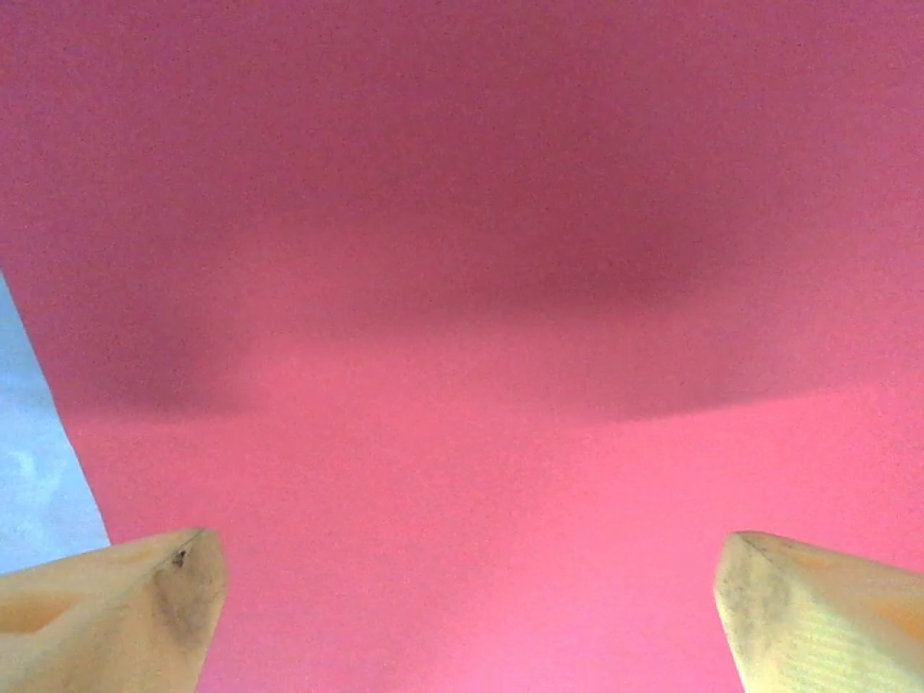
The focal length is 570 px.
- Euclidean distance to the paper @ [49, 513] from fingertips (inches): 4
